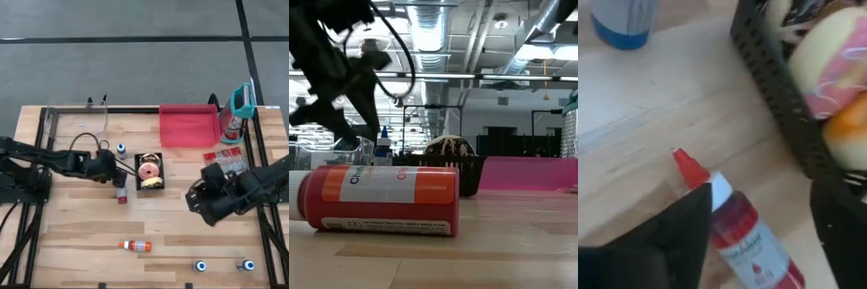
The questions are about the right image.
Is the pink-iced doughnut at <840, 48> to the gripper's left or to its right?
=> right
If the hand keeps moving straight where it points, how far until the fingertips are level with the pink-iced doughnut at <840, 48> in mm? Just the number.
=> 64
